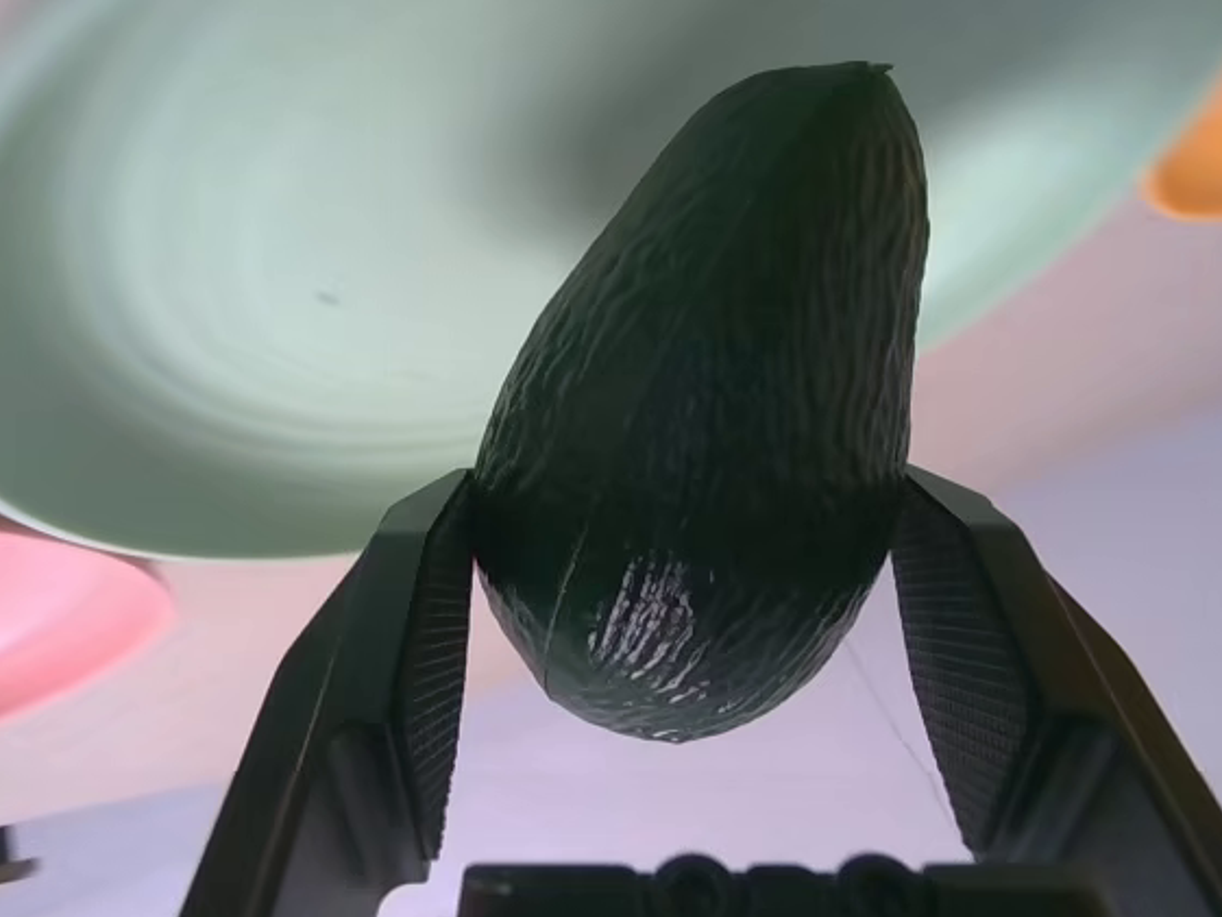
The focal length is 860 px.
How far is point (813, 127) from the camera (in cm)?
10.2
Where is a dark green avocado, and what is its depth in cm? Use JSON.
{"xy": [693, 456], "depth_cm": 10.0}
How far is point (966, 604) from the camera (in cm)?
9.9
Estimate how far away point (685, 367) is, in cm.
9.9
